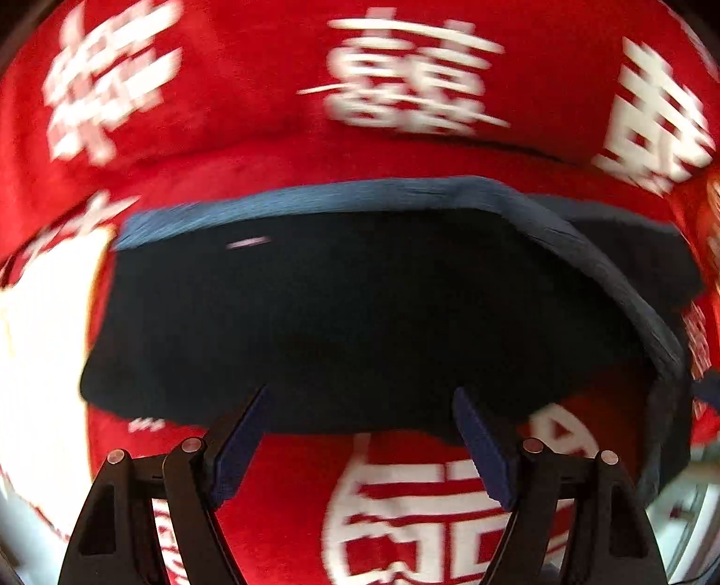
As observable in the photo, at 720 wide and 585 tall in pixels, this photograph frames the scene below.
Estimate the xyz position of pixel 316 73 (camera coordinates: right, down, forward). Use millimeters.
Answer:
(-42, -211, 217)

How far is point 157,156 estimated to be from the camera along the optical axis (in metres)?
0.236

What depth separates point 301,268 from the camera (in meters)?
0.228

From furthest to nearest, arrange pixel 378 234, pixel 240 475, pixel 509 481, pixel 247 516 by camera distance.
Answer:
pixel 378 234, pixel 247 516, pixel 240 475, pixel 509 481

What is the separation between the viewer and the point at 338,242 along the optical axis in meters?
0.236

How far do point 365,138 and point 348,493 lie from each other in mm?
325

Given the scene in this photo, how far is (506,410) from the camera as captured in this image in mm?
187

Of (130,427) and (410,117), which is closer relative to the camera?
(130,427)

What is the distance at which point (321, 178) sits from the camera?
28.3 centimetres

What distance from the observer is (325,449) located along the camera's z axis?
0.180m

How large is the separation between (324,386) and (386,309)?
73 mm

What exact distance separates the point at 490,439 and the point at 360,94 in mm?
287

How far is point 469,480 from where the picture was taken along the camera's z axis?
0.548 feet

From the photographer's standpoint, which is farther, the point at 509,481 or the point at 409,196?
the point at 409,196

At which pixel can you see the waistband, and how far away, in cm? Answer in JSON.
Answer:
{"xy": [313, 202], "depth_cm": 23.8}

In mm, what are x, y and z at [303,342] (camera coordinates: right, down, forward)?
(-41, 36, 206)

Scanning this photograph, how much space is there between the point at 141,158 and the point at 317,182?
211mm

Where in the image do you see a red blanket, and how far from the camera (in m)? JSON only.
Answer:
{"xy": [266, 146], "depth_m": 0.272}

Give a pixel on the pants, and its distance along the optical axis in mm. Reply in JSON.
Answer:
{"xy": [360, 309], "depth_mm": 219}

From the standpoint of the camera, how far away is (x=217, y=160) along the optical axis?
0.283 m

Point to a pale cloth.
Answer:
[38,318]
